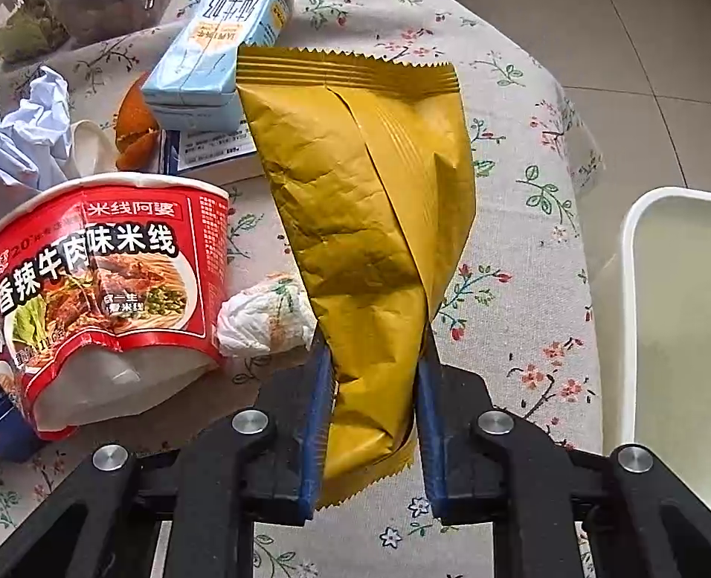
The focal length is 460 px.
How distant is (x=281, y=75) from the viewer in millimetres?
96

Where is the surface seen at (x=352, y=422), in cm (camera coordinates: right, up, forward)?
(-0.1, -3.1, 10.2)

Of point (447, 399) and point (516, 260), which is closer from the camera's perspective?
point (447, 399)

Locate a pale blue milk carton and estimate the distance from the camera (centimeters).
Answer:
(218, 48), 20.9 centimeters

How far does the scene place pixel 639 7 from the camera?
0.60 m

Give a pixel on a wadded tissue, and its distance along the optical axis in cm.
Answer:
[264,313], 17.9 cm

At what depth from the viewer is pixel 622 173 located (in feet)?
1.65

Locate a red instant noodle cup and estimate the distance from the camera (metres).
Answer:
(100, 287), 0.149 metres

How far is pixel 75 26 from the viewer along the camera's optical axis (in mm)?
276

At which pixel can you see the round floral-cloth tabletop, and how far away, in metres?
(526,212), 0.214 metres

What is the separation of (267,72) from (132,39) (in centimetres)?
25.6

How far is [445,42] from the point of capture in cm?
26.0

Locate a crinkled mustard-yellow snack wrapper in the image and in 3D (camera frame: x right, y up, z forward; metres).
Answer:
(369, 212), at (0.003, 0.017, 0.100)

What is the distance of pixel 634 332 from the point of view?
187mm

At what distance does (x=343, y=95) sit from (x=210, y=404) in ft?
0.51

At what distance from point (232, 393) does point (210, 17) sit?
0.20m

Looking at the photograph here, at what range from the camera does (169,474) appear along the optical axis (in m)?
0.08

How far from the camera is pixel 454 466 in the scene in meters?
0.07

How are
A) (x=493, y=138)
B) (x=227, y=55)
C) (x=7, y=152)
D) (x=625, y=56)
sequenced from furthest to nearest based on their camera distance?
(x=625, y=56)
(x=493, y=138)
(x=227, y=55)
(x=7, y=152)

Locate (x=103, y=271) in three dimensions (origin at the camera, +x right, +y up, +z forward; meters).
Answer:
(-0.093, 0.003, 0.151)

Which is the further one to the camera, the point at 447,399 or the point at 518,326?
the point at 518,326
